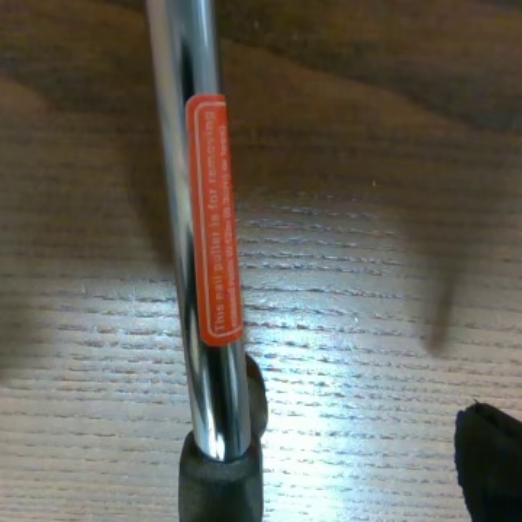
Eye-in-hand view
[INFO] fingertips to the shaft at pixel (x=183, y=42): 7.1 cm
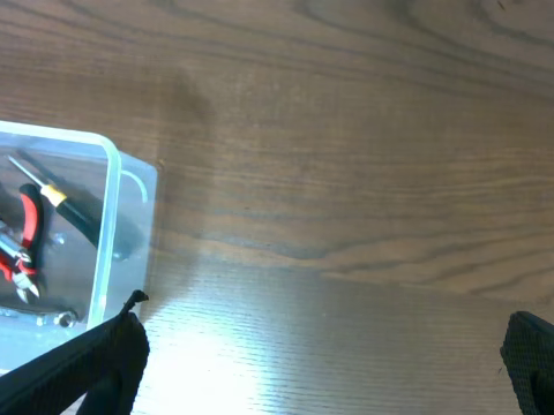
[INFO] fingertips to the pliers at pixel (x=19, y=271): 37.0 cm
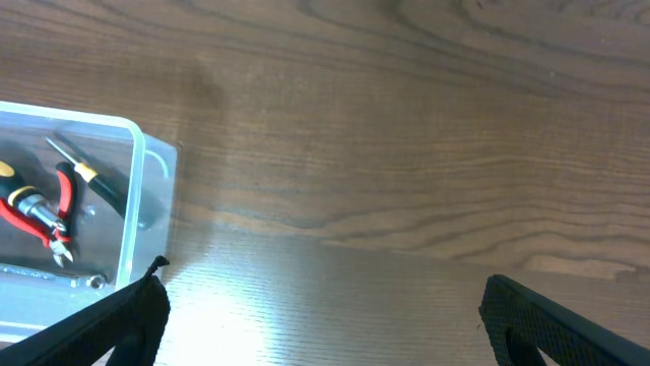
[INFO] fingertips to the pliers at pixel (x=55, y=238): 36.6 cm
